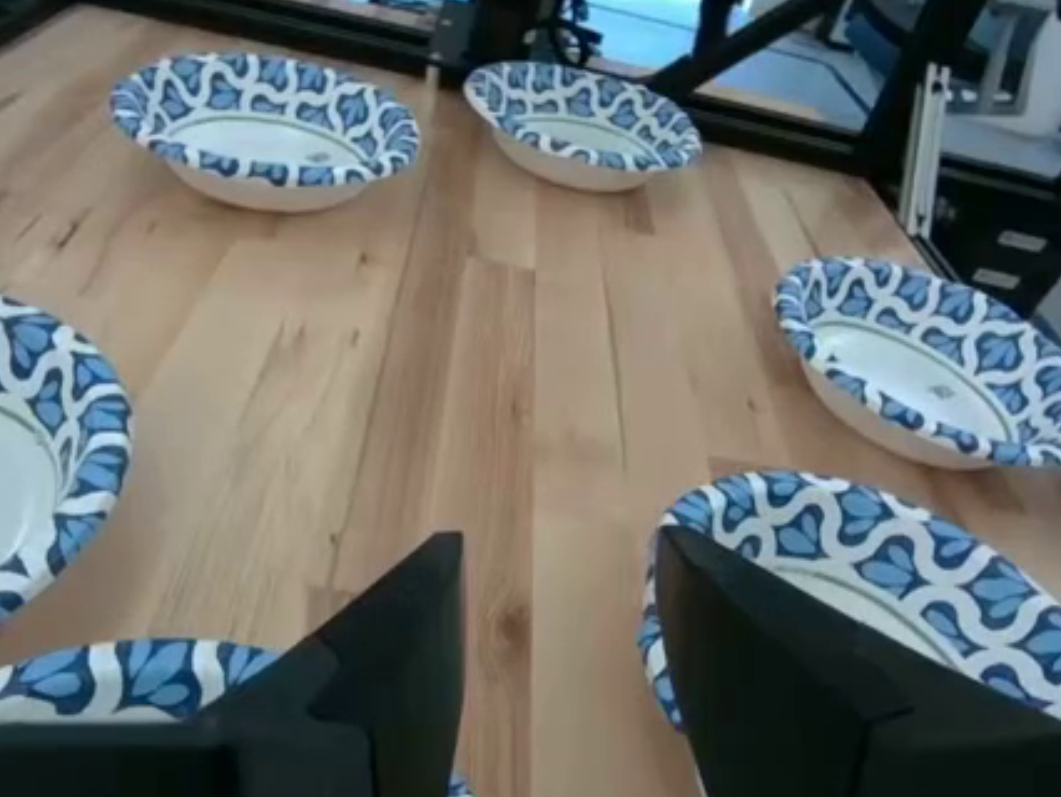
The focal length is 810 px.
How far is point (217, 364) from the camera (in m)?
0.38
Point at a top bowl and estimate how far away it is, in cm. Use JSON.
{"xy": [606, 113], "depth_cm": 67.4}
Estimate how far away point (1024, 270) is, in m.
0.80
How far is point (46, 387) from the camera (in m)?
0.30
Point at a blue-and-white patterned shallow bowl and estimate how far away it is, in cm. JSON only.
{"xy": [280, 133], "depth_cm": 55.6}
